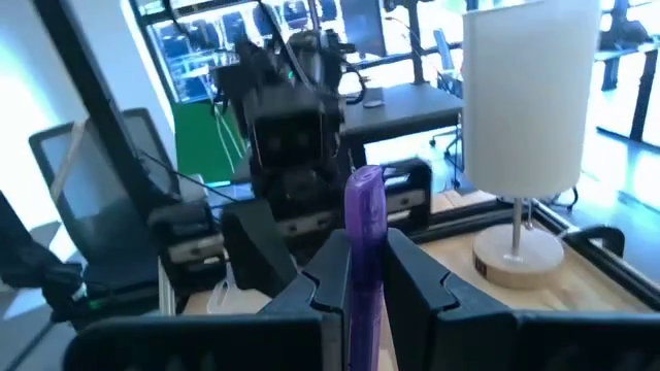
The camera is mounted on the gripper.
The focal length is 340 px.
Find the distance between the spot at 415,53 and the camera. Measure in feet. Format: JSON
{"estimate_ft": 4.3}
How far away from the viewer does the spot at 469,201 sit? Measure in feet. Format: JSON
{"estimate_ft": 2.5}
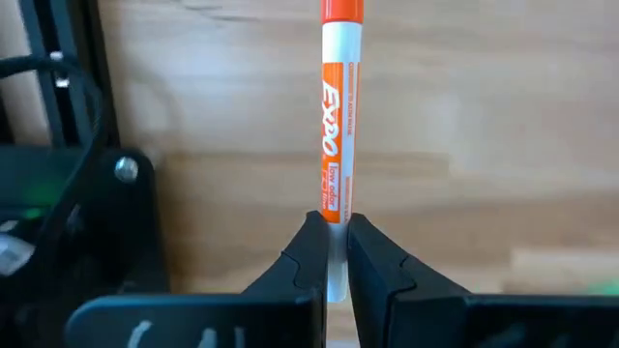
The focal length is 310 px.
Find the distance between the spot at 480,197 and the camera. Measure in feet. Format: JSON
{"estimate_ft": 0.6}
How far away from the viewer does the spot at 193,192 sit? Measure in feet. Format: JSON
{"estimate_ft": 0.6}
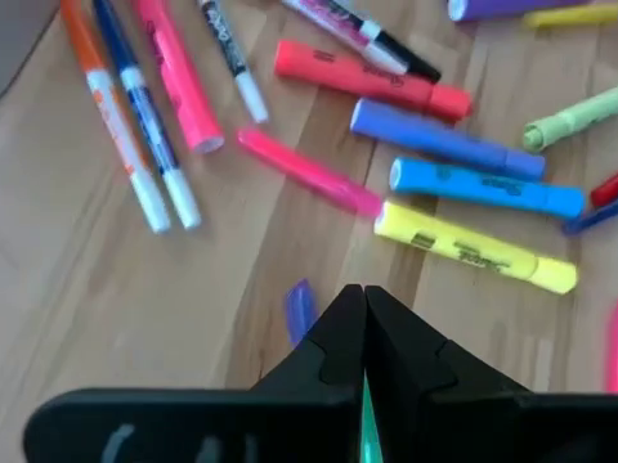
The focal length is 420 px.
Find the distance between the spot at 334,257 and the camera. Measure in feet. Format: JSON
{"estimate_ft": 0.7}
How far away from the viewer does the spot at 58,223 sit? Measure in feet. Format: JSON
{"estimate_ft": 0.7}
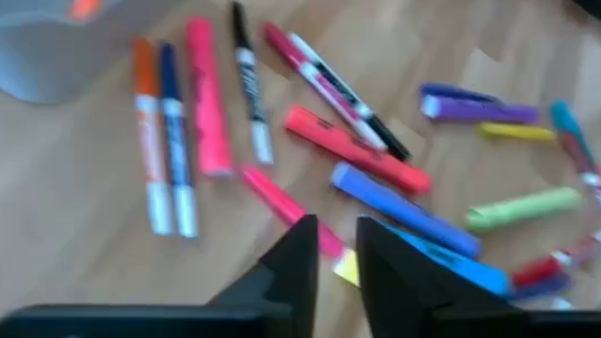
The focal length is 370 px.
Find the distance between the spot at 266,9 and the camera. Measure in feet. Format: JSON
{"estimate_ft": 1.0}
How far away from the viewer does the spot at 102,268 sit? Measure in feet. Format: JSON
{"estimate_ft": 0.7}
